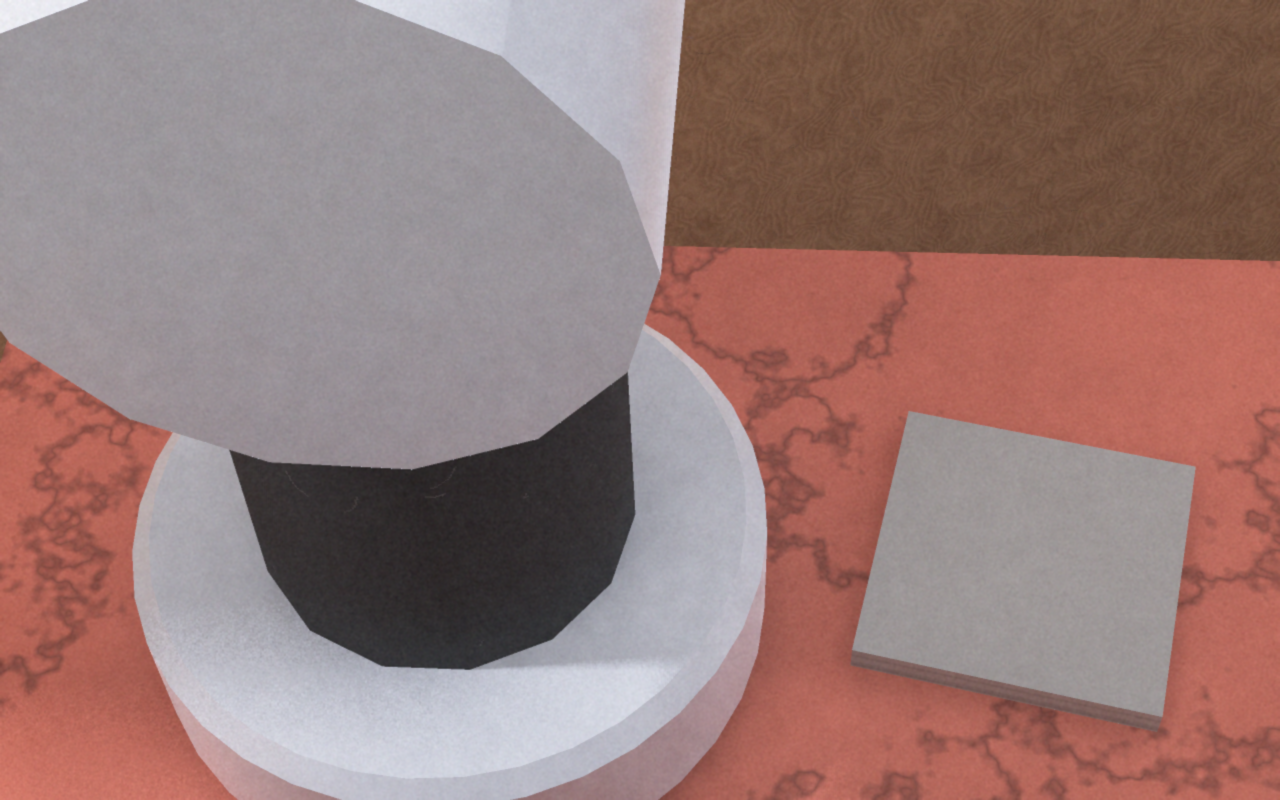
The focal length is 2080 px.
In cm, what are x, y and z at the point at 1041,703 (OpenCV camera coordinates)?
(7.9, 6.0, 41.0)

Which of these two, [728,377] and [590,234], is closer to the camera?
[590,234]

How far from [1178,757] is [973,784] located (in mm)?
40

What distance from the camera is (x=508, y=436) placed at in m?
0.29

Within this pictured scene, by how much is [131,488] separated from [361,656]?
9.3 cm

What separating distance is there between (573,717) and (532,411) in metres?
0.10

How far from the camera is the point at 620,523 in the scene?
387 millimetres

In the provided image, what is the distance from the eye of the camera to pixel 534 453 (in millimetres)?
337

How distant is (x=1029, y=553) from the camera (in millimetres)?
426

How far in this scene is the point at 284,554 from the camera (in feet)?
1.21

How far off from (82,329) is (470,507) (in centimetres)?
8.1

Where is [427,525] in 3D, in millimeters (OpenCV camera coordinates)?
(-35, 21, 342)

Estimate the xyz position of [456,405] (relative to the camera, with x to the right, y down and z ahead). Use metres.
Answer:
(-0.025, 0.001, 0.289)

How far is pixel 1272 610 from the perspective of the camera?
42.3cm

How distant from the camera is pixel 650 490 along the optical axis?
40.3 cm

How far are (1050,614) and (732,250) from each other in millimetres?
120

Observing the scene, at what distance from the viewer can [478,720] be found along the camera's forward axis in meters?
0.37

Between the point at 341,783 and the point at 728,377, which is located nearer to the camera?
the point at 341,783

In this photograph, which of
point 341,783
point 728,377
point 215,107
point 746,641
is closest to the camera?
point 215,107

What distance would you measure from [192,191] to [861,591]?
20.9 cm

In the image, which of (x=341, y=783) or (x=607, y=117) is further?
(x=341, y=783)

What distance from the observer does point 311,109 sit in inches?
9.62

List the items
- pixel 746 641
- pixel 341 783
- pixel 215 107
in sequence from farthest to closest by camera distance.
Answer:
pixel 746 641 → pixel 341 783 → pixel 215 107
